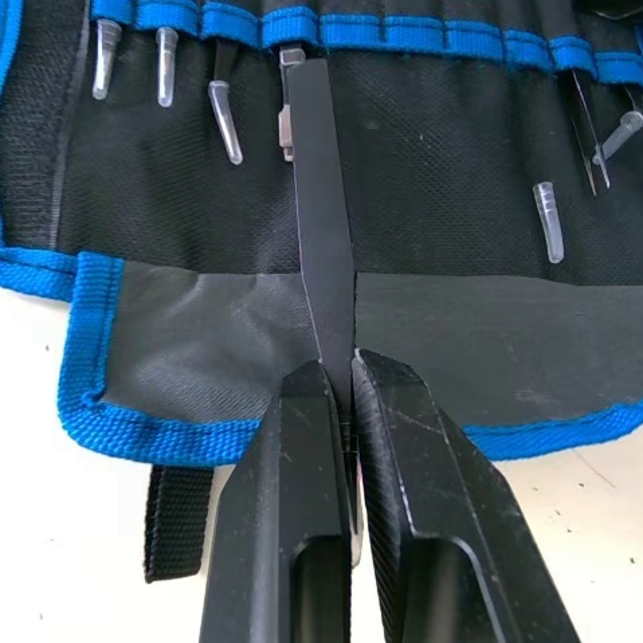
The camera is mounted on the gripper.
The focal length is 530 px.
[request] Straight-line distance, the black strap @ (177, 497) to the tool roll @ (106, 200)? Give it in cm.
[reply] 7.2 centimeters
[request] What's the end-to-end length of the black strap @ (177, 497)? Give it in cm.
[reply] 2.4 centimeters
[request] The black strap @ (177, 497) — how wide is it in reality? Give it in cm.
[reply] 1.3 centimeters
